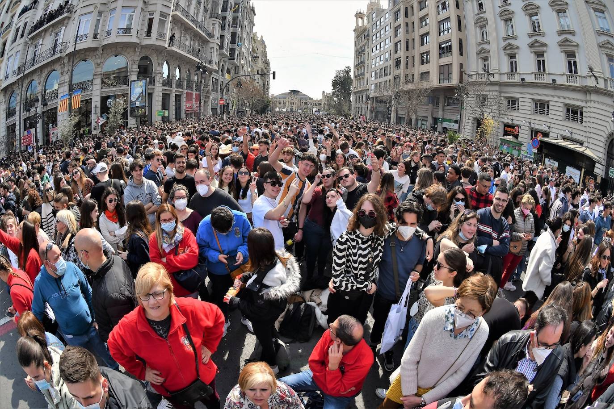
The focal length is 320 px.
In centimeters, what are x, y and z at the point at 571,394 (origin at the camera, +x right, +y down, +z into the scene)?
(221, 159, 271)

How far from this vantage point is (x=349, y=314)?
3.78 m

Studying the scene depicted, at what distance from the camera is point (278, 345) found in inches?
144

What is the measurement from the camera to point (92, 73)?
20719 mm

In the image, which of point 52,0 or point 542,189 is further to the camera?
point 52,0

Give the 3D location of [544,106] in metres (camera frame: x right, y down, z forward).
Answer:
(8.92, -3.68, 12.12)

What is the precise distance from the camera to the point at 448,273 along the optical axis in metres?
2.96

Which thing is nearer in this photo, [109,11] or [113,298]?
[113,298]

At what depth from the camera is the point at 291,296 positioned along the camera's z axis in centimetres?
425

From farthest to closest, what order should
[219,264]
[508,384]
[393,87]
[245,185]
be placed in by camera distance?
[393,87], [245,185], [219,264], [508,384]

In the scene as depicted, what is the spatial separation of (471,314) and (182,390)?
7.52ft

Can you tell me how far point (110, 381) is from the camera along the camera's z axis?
2287mm

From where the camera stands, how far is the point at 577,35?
4.68 m

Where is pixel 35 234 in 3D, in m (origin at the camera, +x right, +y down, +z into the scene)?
(-3.29, 0.36, 3.91)

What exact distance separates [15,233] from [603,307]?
7.36m

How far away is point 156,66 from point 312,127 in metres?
20.5

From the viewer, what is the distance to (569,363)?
259cm

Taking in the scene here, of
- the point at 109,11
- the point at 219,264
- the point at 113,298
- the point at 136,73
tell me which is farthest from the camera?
the point at 136,73

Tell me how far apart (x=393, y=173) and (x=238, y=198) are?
2.94 m

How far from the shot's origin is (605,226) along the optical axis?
6.94m

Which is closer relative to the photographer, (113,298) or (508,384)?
(508,384)

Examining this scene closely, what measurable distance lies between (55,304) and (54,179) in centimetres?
424

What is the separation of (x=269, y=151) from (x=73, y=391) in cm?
602
